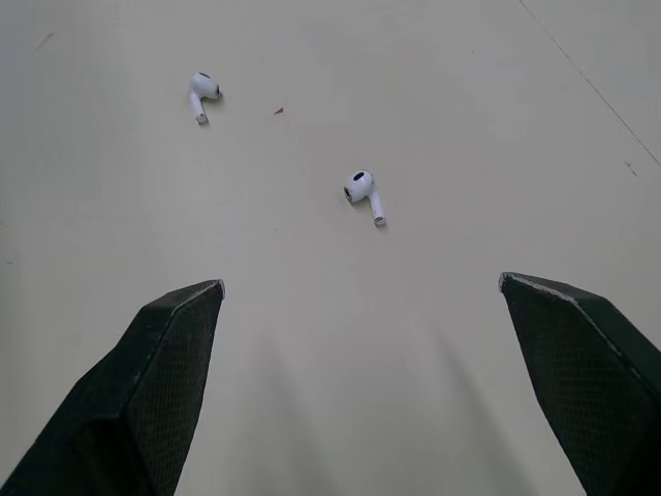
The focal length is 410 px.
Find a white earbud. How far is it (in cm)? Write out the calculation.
Pixel: (202, 87)
Opposite edges: (194, 111), (210, 77)
Size in the image = √((210 - 194)² + (111 - 77)²) = 38 px
Actual size ≈ 2.1 cm
Distance = focal length · actual size / size in the image = 410 · 2.1 / 38 = 22.7 cm
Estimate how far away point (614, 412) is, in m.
0.063
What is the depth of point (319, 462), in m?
0.150
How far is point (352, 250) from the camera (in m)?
0.198
